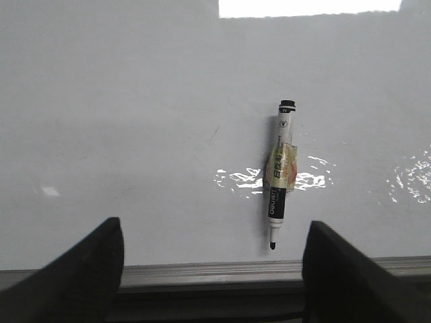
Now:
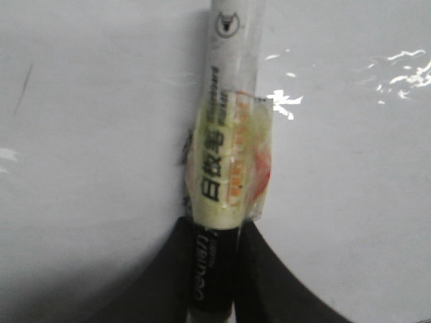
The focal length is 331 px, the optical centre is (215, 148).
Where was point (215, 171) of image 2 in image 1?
[278, 168]
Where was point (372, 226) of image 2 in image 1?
[334, 208]
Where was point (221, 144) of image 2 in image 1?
[281, 159]
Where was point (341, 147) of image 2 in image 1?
[323, 172]
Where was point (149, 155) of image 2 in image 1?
[251, 162]
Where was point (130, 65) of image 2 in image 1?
[250, 130]
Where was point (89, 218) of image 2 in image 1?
[226, 181]
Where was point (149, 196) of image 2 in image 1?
[248, 177]
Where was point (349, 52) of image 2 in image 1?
[329, 137]
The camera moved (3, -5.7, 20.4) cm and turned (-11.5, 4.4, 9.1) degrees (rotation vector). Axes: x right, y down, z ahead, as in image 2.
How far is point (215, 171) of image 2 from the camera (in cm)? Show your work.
Match in image 1: (278, 168)
Lens distortion: small
Corrected for the turn = (278, 168) rotated by (11.5, -4.4, -9.1) degrees = (250, 93)
Shift in y = 93 − 171 = -78 px
Pixels from centre = 93 − 148 = -55 px
Depth = (focal length × move down − pixels from centre × move ahead) ÷ shift = (331 × (-5.7) − (-55) × 20.4) ÷ (-78) = (-1886.7 − (-1122)) ÷ (-78) = -764.7 ÷ (-78) = 9.8 cm
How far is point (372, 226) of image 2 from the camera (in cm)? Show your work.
Match in image 1: (334, 208)
Lens distortion: small
Corrected for the turn = (334, 208) rotated by (11.5, -4.4, -9.1) degrees = (307, 124)
Shift in y = 124 − 226 = -102 px
Pixels from centre = 124 − 148 = -24 px
Depth = (focal length × move down − pixels from centre × move ahead) ÷ shift = (331 × (-5.7) − (-24) × 20.4) ÷ (-102) = (-1886.7 − (-489.6)) ÷ (-102) = -1397.1 ÷ (-102) = 13.7 cm
